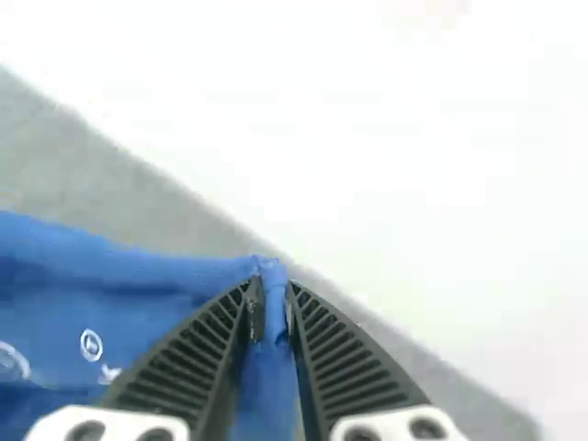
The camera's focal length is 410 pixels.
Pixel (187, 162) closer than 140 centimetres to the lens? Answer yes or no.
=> Yes.
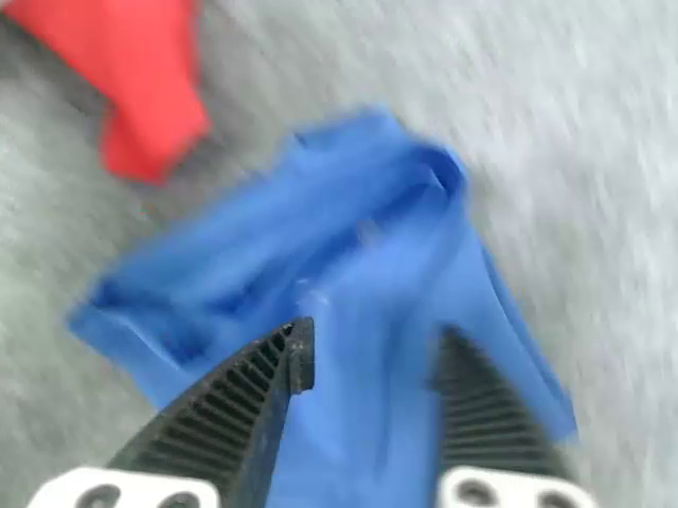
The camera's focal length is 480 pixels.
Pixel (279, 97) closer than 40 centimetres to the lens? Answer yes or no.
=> Yes.
